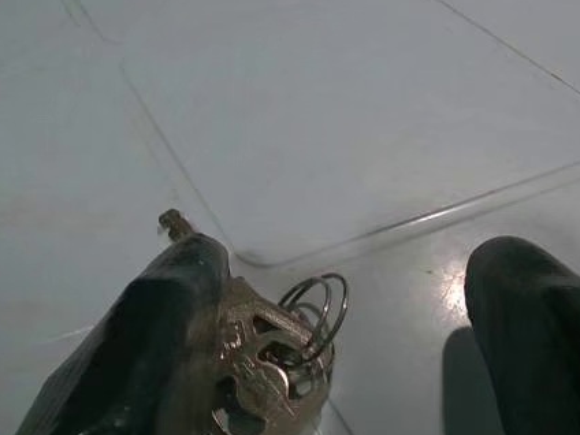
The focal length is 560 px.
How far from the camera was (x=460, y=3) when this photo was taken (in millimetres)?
200

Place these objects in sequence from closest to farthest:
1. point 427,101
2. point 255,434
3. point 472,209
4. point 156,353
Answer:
point 156,353
point 255,434
point 472,209
point 427,101

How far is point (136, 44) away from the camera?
7.83 inches

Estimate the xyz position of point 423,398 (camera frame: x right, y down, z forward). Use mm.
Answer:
(24, 33, 100)

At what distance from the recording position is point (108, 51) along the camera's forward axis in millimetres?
198

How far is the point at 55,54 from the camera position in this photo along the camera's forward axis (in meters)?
0.200

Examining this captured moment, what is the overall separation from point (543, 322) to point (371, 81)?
4.49 inches

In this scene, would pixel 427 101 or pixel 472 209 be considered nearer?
pixel 472 209

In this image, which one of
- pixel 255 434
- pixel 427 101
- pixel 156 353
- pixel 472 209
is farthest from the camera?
pixel 427 101

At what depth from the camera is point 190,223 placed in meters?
0.137

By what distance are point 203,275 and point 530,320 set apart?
4.9 centimetres

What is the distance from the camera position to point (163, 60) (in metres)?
0.190

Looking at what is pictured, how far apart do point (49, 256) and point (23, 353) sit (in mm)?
26

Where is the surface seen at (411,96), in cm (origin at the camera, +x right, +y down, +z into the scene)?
(3.6, -3.6, 16.5)

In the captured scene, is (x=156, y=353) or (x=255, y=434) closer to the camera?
(x=156, y=353)

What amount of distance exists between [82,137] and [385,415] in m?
0.118

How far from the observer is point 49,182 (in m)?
0.152

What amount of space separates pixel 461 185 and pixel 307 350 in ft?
0.200

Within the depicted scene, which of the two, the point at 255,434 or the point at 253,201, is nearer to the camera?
the point at 255,434

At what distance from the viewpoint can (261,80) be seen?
17.7 centimetres

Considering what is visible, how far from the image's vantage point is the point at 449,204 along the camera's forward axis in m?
0.134

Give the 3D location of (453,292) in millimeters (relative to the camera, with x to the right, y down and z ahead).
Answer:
(34, 16, 117)

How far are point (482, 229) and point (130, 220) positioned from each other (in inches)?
3.35
